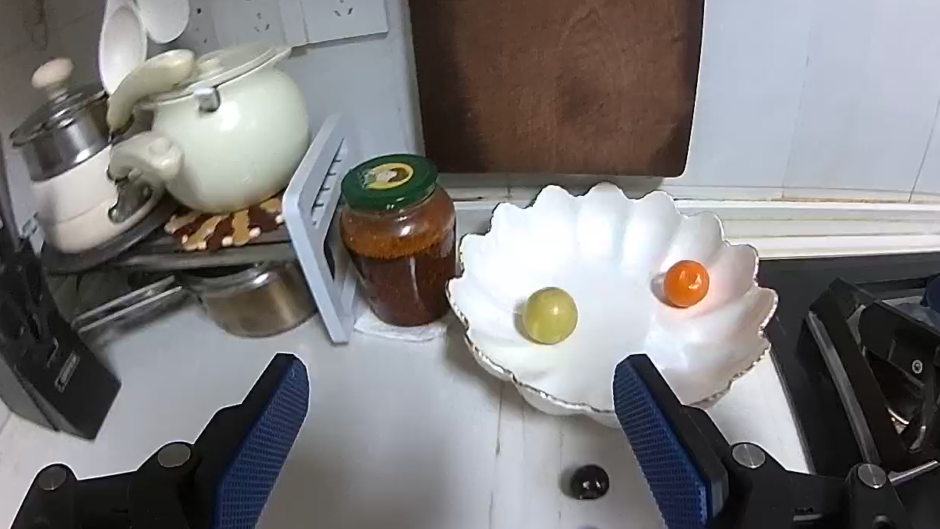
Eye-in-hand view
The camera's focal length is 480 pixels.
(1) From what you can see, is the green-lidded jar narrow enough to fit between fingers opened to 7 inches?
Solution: yes
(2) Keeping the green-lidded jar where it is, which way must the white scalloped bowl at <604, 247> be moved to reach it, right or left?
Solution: left
